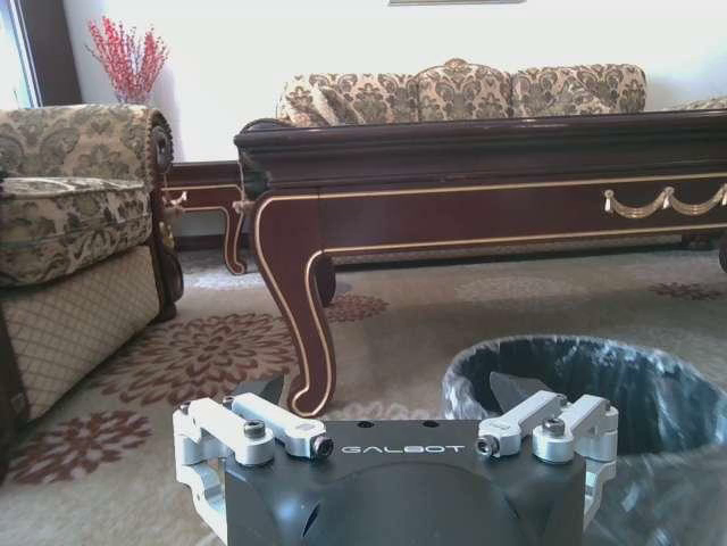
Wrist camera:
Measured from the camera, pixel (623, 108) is 2.42 m away.
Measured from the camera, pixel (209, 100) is 2.60 m away.
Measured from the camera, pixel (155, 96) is 2.57 m away.
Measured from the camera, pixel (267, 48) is 2.56 m away.
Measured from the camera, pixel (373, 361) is 1.07 m away.
